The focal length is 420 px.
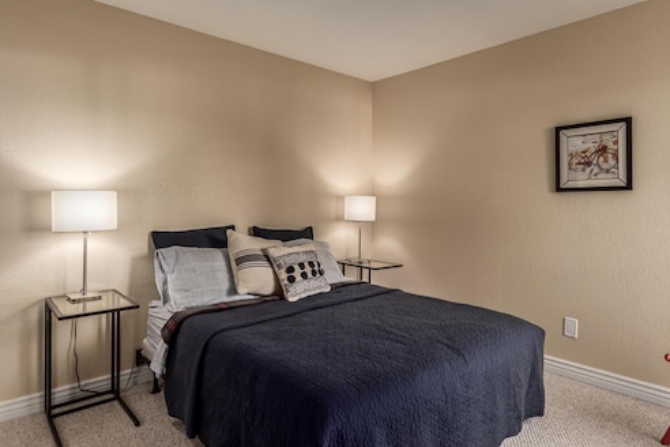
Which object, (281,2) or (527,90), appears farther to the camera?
(527,90)

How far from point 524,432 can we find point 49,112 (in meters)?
3.24

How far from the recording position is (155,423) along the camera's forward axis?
8.00 ft

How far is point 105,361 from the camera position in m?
2.85

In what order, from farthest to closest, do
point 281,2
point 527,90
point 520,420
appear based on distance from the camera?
point 527,90 > point 281,2 > point 520,420

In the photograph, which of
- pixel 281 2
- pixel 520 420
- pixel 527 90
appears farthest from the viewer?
pixel 527 90

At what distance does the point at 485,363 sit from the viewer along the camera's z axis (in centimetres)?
193

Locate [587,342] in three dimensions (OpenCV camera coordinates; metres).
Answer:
(1.73, 0.81, 2.88)

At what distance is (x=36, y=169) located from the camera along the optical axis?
252 cm

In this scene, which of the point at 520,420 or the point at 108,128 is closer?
the point at 520,420

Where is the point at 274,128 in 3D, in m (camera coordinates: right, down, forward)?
(-0.51, -0.81, 3.57)

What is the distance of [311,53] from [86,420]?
9.81 ft

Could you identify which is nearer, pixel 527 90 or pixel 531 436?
pixel 531 436

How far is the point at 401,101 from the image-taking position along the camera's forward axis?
13.4 feet

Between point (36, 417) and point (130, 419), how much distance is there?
1.78ft

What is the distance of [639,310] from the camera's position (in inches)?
104

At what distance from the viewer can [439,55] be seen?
353 cm

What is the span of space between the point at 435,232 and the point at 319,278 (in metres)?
1.42

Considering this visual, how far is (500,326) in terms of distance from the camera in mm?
2158

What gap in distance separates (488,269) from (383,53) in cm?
200

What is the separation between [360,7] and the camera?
2676 mm

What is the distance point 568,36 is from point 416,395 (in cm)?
268

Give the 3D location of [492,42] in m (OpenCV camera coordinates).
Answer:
(1.25, -1.43, 3.22)
